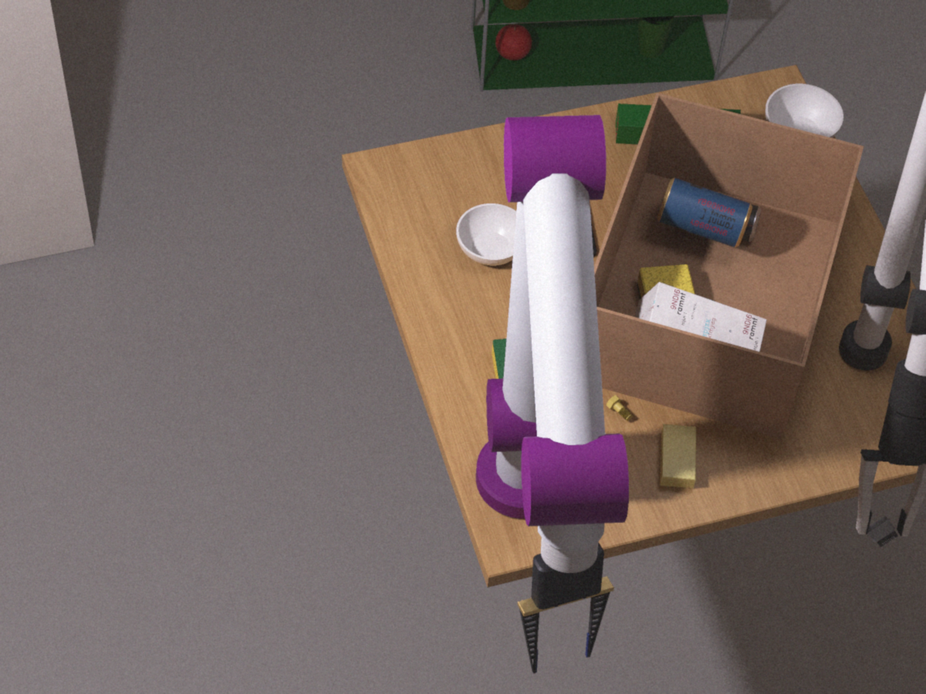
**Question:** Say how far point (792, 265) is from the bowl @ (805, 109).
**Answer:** 1.0 feet

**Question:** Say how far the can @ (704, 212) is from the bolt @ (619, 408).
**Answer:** 1.0 feet

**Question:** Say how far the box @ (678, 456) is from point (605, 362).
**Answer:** 0.5 feet

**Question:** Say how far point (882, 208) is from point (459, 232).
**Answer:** 5.3 feet

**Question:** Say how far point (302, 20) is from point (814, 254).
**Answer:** 6.2 feet

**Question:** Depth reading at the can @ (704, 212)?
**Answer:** 9.2 feet

